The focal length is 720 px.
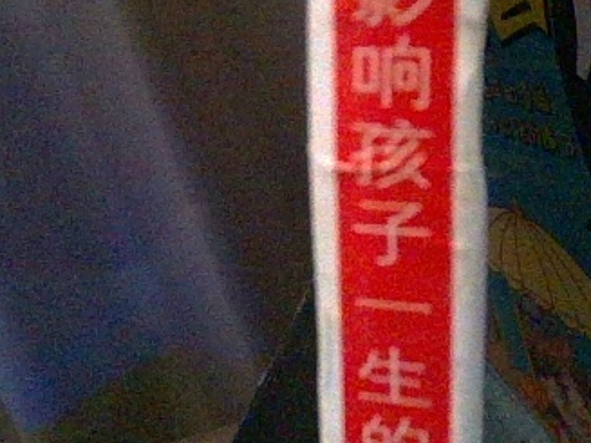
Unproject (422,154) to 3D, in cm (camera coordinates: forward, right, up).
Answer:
(5.4, 0.9, 0.5)

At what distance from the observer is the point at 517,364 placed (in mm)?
229

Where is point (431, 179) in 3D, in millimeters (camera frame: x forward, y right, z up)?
(55, 10, 3)

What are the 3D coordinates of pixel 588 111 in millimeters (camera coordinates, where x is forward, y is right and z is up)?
(134, 55, 21)

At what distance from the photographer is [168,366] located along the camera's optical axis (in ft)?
1.569

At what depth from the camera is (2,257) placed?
45.2 centimetres

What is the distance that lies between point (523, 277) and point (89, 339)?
340mm

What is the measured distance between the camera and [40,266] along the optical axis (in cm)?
45.6

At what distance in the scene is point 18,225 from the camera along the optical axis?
0.446 meters

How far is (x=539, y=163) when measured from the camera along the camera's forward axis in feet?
0.535

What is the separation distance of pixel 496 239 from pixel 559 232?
4.3 centimetres

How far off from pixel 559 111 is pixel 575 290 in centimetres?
4.6

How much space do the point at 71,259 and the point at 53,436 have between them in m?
0.123

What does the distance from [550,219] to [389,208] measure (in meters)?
0.124

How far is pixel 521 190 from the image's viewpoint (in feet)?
0.586

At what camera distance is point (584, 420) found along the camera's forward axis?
193 millimetres

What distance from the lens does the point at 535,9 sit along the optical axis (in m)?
0.140
